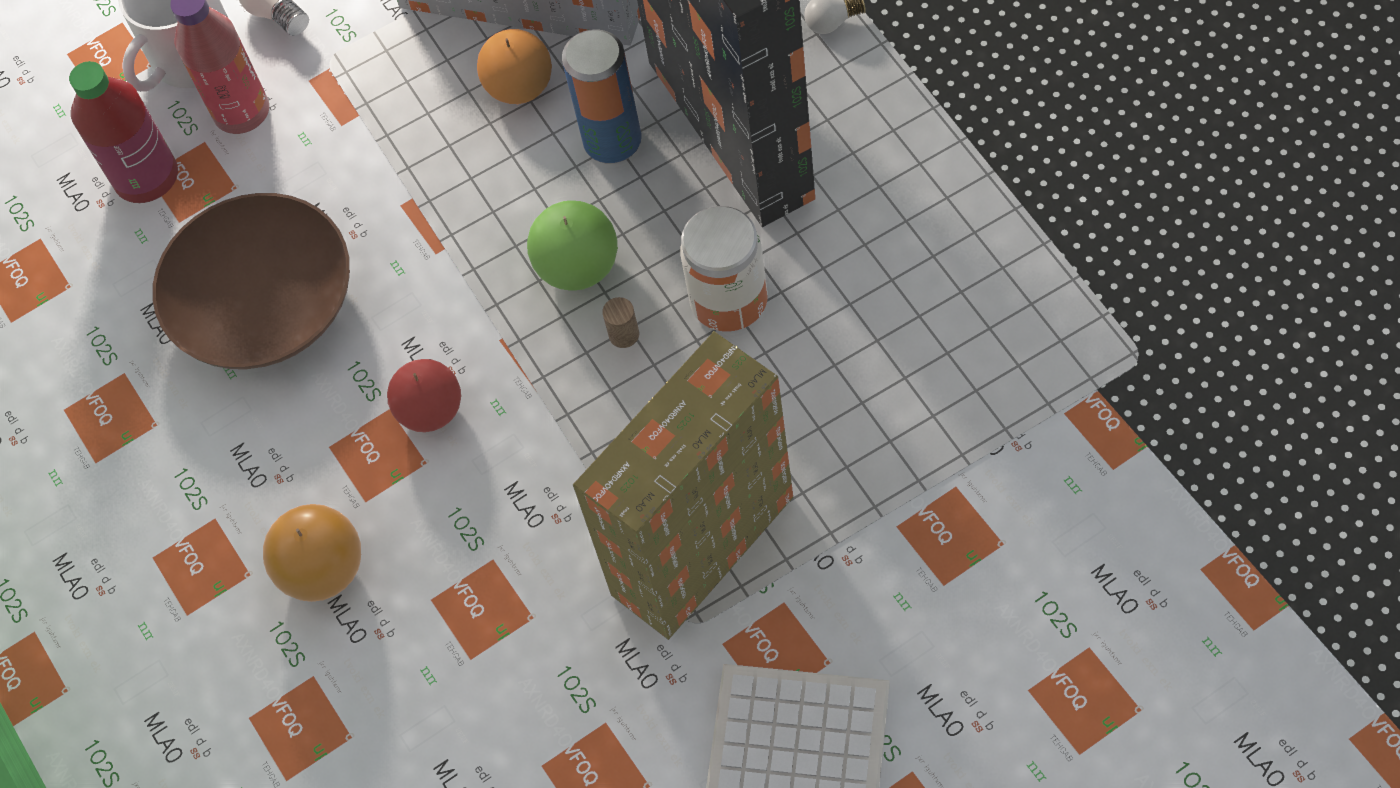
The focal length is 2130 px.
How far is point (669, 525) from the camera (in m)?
1.540
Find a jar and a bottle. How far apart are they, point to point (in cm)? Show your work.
Jar: at (723, 268), depth ≈ 171.7 cm
Bottle: at (219, 67), depth ≈ 186.3 cm
Difference in the image plane ≈ 47.7 cm
Depth difference = 186.3 - 171.7 = 14.6 cm
Total distance = √(difference in the image plane² + depth difference²) = √(47.7² + 14.6²) = 49.9 cm
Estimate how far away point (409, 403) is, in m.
1.749
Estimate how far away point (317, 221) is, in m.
1.861
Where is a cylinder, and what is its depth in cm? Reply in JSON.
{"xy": [620, 322], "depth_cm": 177.5}
